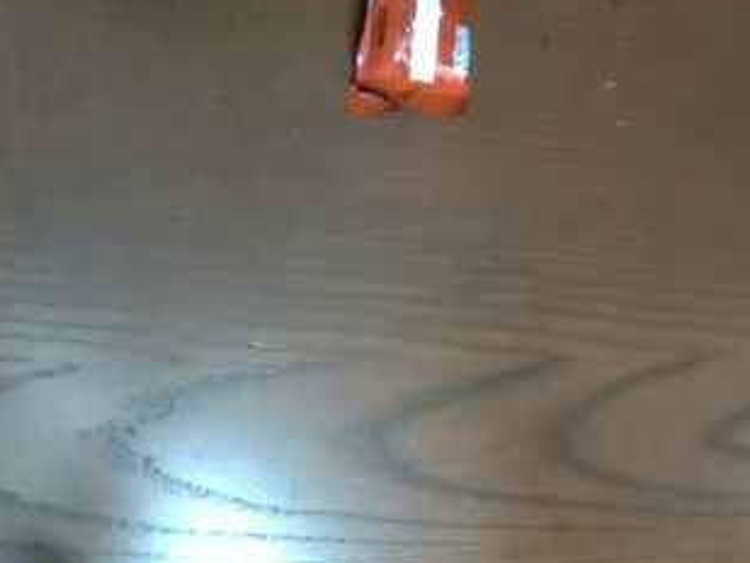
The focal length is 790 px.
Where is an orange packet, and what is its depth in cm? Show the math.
Pixel: (416, 40)
Opposite edges: (370, 1), (472, 9)
Span in the image = √((472 - 370)² + (9 - 1)²) = 102 px
True span ≈ 4.0 cm
Depth = focal length × true span / span in the image = 790 × 4.0 / 102 = 31.0 cm
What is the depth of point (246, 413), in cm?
35.4
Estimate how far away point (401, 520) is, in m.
0.385
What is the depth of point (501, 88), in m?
0.346
